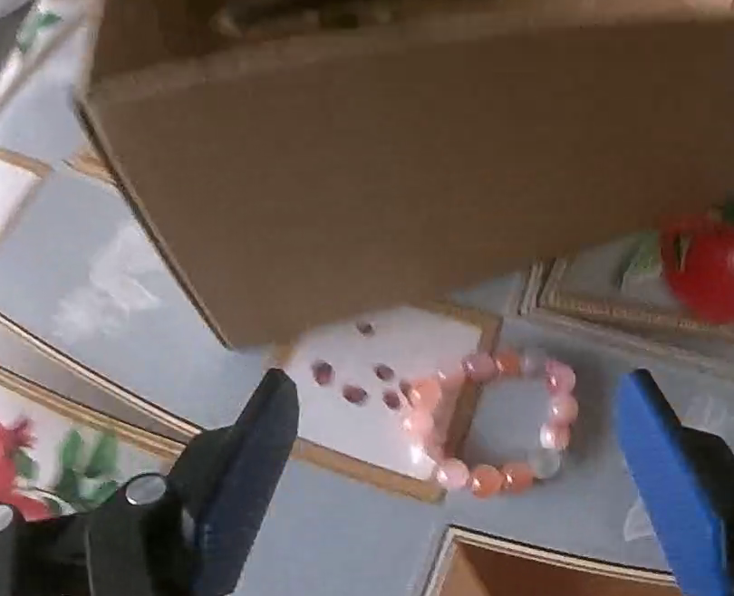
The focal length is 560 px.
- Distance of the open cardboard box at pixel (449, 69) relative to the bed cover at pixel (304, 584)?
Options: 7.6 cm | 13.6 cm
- 13.6 cm
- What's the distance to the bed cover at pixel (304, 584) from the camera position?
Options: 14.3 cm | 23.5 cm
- 14.3 cm
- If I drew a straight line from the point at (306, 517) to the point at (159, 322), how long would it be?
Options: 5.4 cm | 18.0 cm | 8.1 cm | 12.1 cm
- 8.1 cm
